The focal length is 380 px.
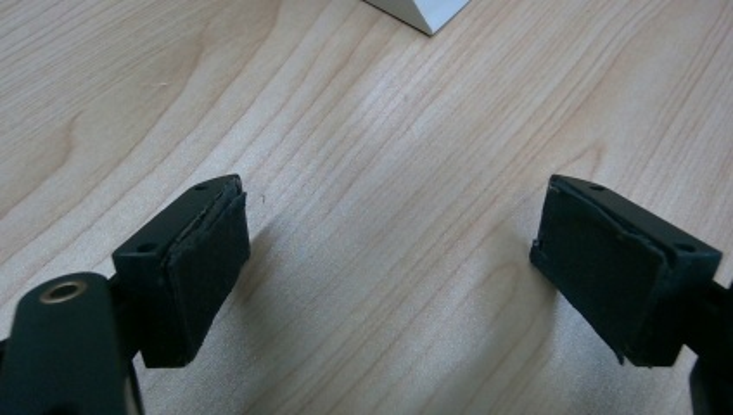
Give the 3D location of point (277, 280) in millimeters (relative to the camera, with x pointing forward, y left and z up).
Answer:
(98, 23, -19)

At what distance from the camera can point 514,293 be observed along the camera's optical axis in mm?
97

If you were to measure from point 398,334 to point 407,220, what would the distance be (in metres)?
0.031

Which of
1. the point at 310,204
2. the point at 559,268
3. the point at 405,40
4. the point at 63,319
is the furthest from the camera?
the point at 405,40

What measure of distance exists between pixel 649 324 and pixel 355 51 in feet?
0.374

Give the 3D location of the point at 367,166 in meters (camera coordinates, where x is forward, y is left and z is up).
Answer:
(0.113, 0.000, 0.012)

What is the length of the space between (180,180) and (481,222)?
0.088 metres

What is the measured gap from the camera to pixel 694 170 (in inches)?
4.44

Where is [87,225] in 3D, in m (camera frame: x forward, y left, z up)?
(0.105, 0.078, -0.005)

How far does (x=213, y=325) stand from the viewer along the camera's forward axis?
0.307 ft

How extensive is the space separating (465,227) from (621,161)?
55 millimetres

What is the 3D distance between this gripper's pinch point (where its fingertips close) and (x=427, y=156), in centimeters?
2.0

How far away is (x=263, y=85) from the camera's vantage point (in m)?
0.125

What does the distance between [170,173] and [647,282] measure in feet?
0.392

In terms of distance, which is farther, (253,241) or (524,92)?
(524,92)

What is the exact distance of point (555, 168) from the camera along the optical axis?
113 mm

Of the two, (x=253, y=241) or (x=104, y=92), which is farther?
(x=104, y=92)

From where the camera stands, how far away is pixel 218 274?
0.253 ft

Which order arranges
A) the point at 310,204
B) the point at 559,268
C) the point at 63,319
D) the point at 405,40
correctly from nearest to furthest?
the point at 63,319 < the point at 559,268 < the point at 310,204 < the point at 405,40

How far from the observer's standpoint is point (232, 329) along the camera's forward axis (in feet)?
0.307

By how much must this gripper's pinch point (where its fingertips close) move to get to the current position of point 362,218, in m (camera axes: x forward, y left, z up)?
(-0.006, 0.011, -0.001)

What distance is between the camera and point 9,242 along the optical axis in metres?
0.102

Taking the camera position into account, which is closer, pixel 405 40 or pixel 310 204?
pixel 310 204

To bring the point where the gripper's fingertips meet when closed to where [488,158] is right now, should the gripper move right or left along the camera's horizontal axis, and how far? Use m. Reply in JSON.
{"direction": "right", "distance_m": 0.027}

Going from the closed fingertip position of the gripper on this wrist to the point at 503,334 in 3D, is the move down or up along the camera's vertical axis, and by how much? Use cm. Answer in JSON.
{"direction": "down", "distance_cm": 3.0}

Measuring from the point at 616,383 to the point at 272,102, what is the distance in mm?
123

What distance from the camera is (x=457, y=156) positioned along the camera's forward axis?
0.114 meters
